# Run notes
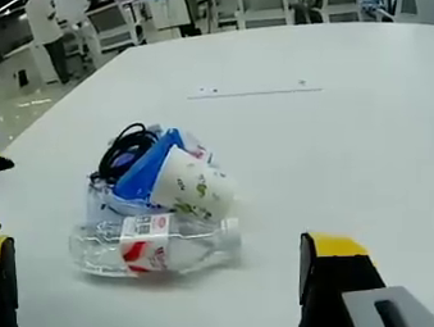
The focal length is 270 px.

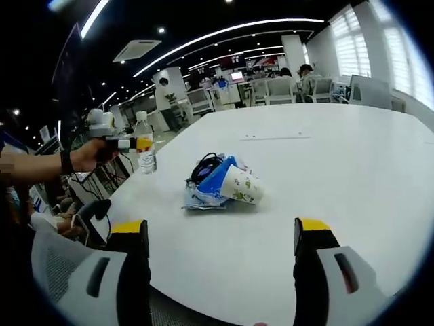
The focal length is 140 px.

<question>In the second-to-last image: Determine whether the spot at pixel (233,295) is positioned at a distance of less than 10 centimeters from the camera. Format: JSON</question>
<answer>{"value": false}</answer>
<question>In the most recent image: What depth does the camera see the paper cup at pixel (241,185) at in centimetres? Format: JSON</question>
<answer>{"value_cm": 26.8}</answer>
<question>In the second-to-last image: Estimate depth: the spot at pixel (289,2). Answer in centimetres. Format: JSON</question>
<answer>{"value_cm": 204.1}</answer>
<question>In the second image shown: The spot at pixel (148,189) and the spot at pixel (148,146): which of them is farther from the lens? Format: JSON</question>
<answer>{"value": "spot at pixel (148,189)"}</answer>
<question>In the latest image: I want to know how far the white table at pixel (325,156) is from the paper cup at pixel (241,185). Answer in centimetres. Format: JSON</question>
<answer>{"value_cm": 29.4}</answer>
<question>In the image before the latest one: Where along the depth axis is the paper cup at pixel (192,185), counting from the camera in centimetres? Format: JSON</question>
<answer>{"value_cm": 27.6}</answer>
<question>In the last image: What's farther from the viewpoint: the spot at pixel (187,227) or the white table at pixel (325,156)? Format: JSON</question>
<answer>{"value": "white table at pixel (325,156)"}</answer>
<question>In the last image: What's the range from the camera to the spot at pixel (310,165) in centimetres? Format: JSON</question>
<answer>{"value_cm": 33.8}</answer>
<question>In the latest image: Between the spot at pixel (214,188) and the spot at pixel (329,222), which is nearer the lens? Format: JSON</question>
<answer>{"value": "spot at pixel (329,222)"}</answer>
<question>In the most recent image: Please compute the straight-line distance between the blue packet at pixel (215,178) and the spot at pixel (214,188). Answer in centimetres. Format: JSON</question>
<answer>{"value_cm": 2.3}</answer>
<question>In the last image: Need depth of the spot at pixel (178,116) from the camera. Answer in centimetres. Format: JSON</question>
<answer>{"value_cm": 364.9}</answer>
